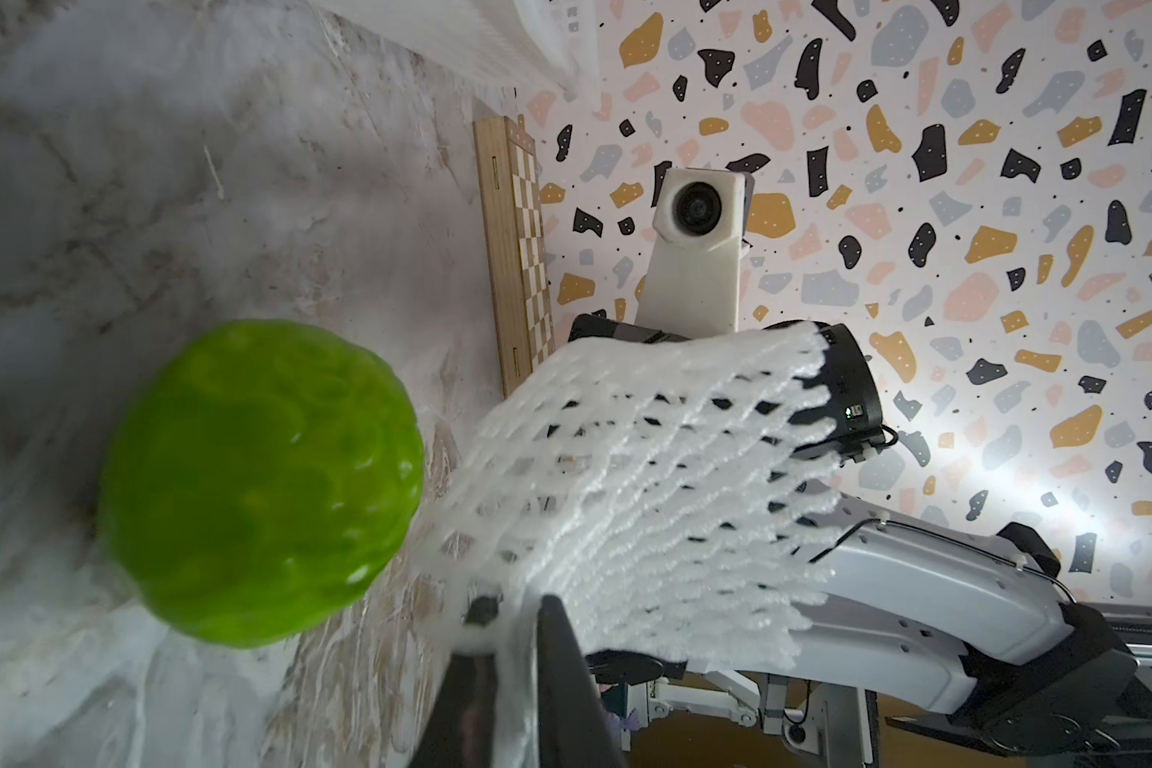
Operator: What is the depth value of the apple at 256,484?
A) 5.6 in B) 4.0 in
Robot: B)
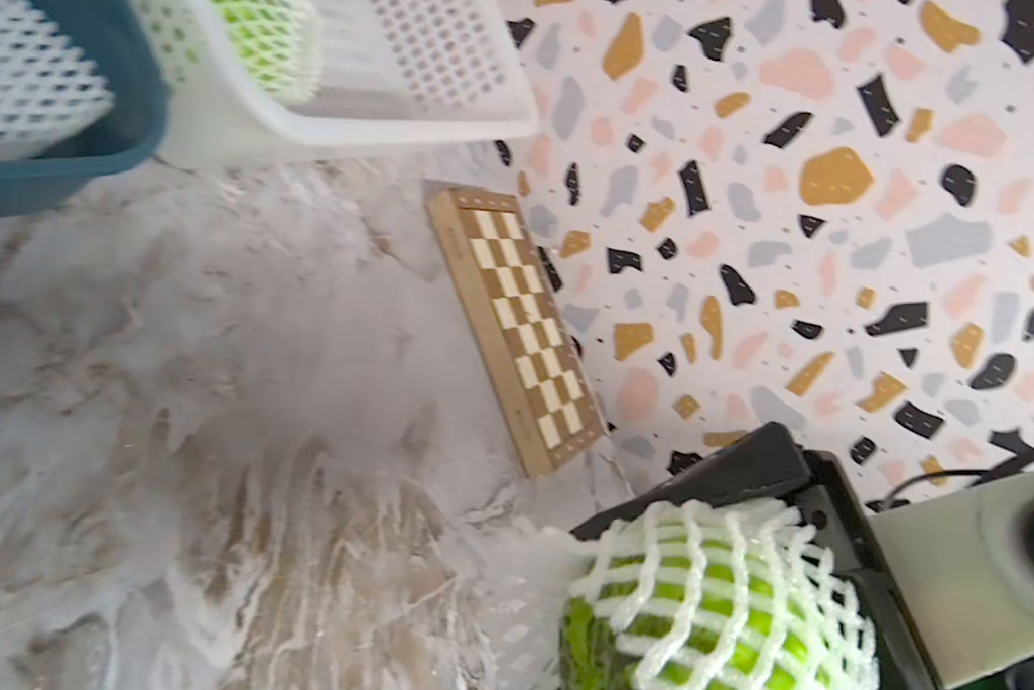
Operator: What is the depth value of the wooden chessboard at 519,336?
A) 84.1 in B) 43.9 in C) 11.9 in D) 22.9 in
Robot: D)
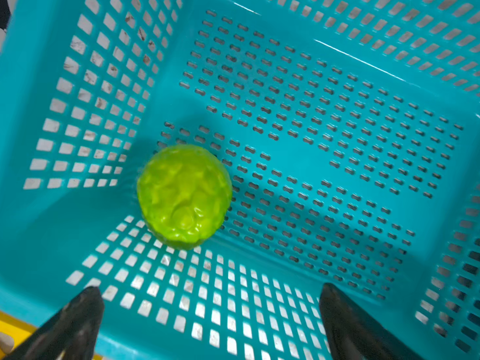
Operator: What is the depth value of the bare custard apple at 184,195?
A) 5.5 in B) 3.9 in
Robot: A)
